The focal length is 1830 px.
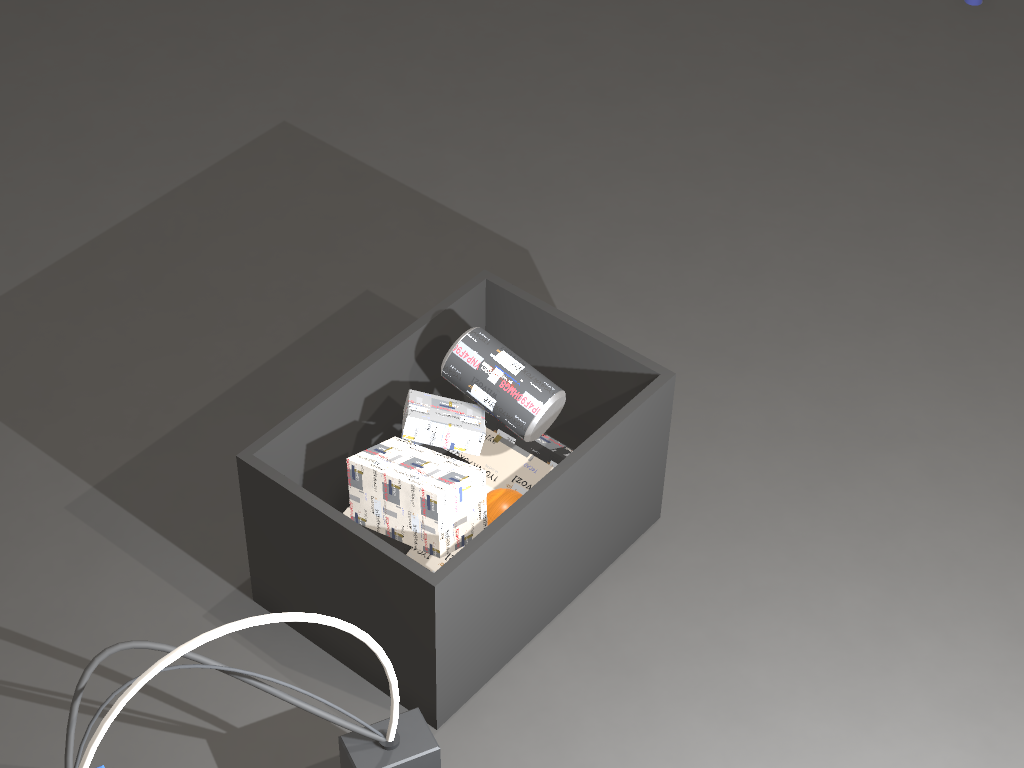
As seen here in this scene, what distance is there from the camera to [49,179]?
8.137ft

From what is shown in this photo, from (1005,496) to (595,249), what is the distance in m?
0.63

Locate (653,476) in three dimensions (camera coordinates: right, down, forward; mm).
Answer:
(153, 100, 1976)

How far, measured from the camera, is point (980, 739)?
1.83 metres

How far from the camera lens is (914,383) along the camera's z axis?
7.273 ft

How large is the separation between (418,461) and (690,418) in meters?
0.47

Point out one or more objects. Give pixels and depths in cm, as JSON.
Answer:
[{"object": "can", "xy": [503, 384], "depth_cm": 187.7}]

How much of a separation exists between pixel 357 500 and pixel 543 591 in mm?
218

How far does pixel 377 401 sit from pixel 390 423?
5.0 centimetres

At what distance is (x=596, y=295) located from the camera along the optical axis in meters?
2.33

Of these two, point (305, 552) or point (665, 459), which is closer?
point (305, 552)

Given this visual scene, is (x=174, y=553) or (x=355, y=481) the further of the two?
(x=174, y=553)

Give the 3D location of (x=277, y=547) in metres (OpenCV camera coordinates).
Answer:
(-0.237, 0.165, 1.844)

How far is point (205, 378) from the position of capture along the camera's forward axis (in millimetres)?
2198

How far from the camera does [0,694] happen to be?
1.85m

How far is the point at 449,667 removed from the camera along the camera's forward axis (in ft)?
5.86

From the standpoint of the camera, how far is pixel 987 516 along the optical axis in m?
2.06

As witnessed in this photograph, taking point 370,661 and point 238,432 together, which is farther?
point 238,432
